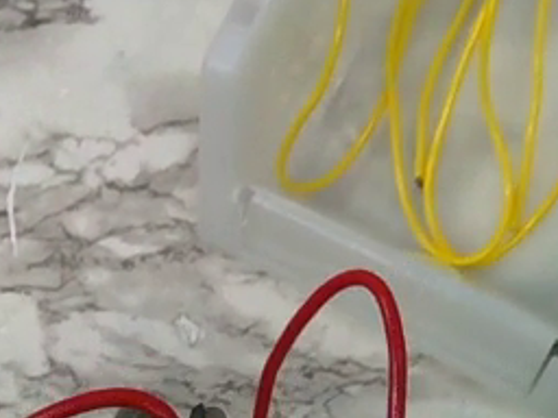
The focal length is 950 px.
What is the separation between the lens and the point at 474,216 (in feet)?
0.957

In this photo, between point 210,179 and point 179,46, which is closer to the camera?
point 210,179

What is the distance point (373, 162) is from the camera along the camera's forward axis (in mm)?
303

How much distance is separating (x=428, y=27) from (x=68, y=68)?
12.6 cm

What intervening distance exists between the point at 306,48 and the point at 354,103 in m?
0.054

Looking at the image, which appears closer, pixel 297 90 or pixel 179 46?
pixel 297 90

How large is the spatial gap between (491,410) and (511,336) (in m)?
0.047

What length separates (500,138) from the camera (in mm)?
285

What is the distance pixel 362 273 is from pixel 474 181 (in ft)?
0.190

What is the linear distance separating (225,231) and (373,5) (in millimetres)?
88

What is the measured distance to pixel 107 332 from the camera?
1.047ft

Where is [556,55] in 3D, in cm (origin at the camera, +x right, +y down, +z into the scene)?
(8.2, -4.5, 29.4)

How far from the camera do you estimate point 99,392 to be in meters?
0.306

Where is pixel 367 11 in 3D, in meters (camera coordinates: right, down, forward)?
(0.027, -0.060, 0.304)

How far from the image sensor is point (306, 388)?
29.7cm

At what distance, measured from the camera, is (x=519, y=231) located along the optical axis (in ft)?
0.934

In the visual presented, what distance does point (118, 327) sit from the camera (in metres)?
0.318

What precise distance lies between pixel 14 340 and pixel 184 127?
0.316ft

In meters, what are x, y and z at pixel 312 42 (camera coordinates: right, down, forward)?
(0.008, -0.044, 0.259)

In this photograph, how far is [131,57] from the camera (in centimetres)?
33.4

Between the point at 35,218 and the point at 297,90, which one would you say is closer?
the point at 297,90
